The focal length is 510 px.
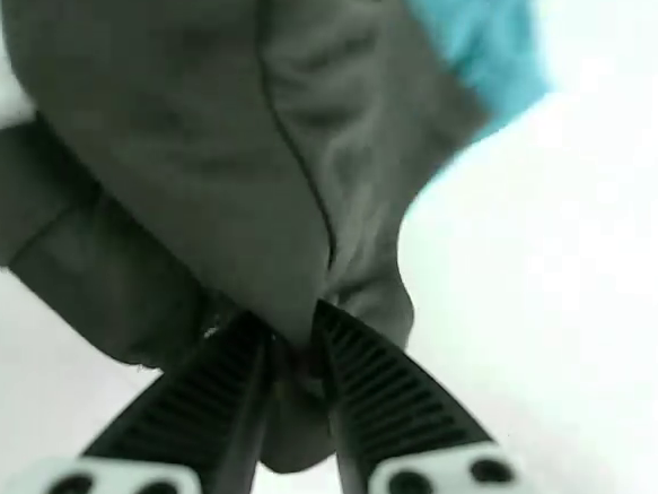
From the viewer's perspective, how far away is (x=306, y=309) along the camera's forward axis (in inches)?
5.09

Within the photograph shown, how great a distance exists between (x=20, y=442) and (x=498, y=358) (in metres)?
0.231

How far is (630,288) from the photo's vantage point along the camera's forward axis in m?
0.196

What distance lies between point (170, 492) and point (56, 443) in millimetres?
218

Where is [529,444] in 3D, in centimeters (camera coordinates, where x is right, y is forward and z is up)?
(8.6, 22.1, -8.4)

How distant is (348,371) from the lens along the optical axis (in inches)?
3.97

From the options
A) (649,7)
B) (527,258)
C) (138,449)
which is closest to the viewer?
(138,449)

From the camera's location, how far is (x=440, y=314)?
0.209m

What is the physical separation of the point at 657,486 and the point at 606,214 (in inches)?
4.91

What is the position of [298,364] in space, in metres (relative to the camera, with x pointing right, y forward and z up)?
(-0.007, 0.126, -0.029)

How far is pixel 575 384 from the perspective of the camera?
21.1cm

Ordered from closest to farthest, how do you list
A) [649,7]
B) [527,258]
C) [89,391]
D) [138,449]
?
[138,449] → [649,7] → [527,258] → [89,391]

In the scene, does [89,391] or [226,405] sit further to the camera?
[89,391]

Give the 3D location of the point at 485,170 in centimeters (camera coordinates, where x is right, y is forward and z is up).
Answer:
(5.8, 18.8, 2.8)

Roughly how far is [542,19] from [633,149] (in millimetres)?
56

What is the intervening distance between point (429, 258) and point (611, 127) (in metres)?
0.078

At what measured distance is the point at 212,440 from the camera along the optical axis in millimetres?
85

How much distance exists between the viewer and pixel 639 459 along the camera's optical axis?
0.217 meters

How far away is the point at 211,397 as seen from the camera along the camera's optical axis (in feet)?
0.308

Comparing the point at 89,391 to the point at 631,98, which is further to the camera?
the point at 89,391

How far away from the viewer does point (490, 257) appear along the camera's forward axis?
0.199m

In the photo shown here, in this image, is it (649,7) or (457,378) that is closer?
(649,7)
